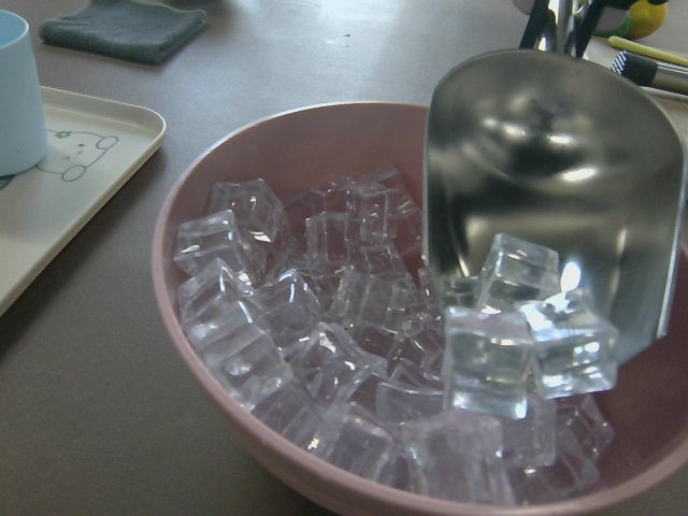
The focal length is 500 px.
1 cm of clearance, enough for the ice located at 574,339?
No
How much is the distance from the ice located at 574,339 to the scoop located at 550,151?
About 9 cm apart.
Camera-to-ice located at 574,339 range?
The depth is 15 cm.
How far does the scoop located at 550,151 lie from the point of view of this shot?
About 21 cm.
